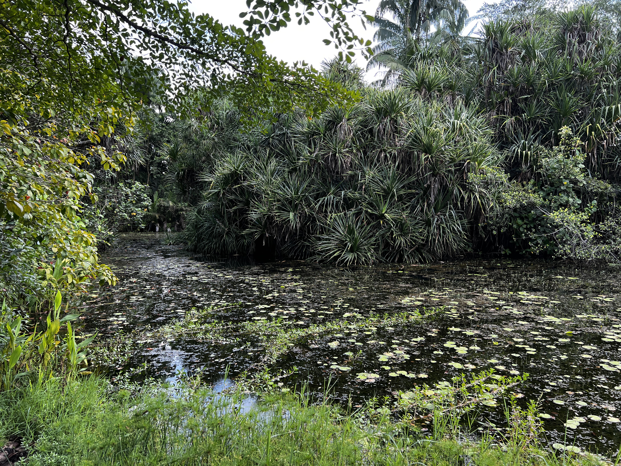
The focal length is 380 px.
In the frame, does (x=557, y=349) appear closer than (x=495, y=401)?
No

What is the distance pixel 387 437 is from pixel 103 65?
3431 mm

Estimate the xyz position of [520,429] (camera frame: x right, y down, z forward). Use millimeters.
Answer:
(1302, 1222, 2357)

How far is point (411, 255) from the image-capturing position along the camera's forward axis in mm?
9516

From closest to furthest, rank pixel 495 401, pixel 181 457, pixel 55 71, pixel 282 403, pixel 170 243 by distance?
pixel 181 457, pixel 282 403, pixel 495 401, pixel 55 71, pixel 170 243

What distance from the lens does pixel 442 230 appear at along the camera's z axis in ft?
30.6

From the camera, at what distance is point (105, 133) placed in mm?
3826

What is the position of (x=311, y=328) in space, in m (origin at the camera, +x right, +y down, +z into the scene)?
(0.02, 1.12, 4.46)

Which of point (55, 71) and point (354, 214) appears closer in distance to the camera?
point (55, 71)

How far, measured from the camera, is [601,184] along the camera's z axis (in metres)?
9.62

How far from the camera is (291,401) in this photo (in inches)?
104

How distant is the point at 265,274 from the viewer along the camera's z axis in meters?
8.09

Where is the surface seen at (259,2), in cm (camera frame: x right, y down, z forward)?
(-32, -143, 235)

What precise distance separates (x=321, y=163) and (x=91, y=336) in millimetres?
7631

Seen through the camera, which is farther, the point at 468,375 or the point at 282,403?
the point at 468,375

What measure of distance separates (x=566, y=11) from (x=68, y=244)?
15905 millimetres

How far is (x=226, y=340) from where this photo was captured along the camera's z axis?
164 inches

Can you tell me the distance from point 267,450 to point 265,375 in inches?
52.3

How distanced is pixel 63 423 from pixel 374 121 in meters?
9.32

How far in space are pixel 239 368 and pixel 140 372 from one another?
2.82 feet

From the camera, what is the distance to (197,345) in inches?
159

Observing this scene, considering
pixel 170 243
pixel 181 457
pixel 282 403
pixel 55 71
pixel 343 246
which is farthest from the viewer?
pixel 170 243

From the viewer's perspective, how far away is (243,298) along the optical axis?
19.6ft
